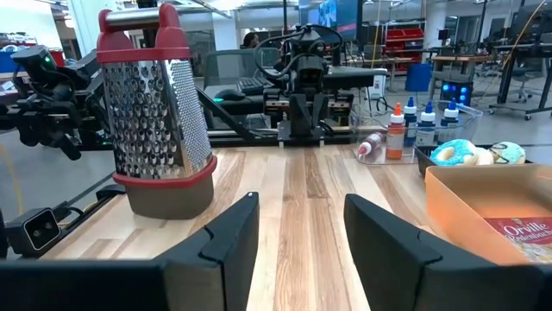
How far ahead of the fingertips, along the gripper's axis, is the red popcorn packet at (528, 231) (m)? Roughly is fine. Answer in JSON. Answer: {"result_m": 0.20}
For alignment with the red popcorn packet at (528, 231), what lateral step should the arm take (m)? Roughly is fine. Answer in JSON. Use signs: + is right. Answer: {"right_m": 0.31}
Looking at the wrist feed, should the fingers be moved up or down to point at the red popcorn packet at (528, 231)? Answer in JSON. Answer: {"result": "down"}
